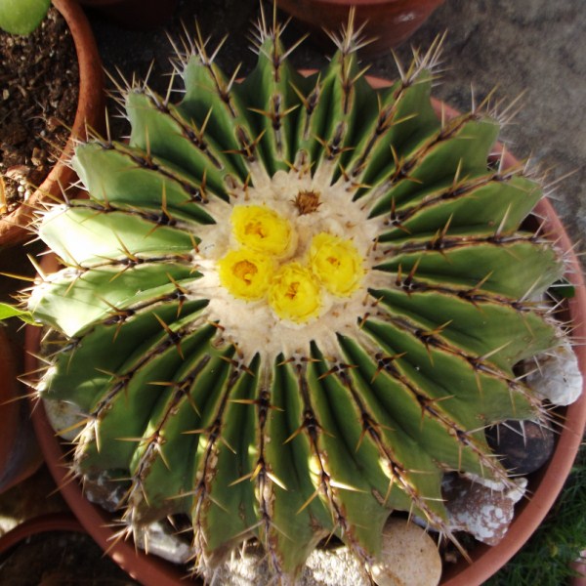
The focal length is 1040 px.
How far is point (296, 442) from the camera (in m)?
0.600
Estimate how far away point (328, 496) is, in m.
0.574
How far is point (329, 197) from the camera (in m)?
0.623
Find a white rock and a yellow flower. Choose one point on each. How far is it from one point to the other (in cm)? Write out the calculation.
White rock: at (481, 508), depth: about 71.8 cm
Yellow flower: at (336, 264), depth: about 58.3 cm
Difference across the image: about 19.7 cm
Depth difference = 71.8 - 58.3 = 13.5 cm
Straight-line distance = sqrt(difference across the image^2 + depth difference^2) = sqrt(19.7^2 + 13.5^2) = 23.9 cm
